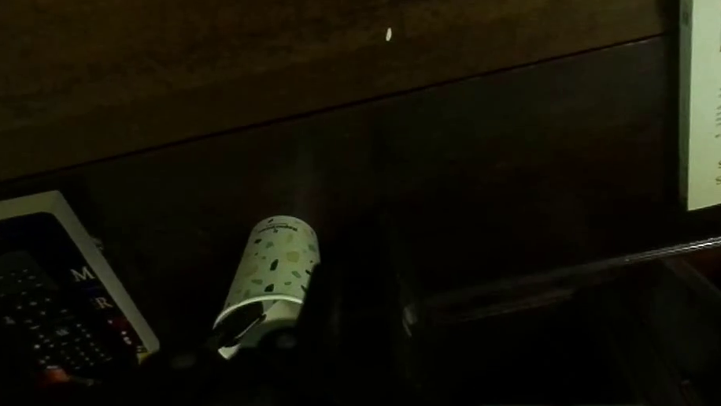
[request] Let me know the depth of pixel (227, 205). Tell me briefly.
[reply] Depth: 489 mm.
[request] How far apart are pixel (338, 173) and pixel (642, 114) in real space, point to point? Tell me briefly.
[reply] Just about 249 mm.
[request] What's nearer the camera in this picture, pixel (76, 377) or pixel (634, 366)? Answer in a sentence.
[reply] Pixel (634, 366) is nearer the lens.
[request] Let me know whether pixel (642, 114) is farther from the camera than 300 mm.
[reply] yes
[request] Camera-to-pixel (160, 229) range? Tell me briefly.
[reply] Close to 502 mm.
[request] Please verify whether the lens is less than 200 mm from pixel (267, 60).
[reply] no
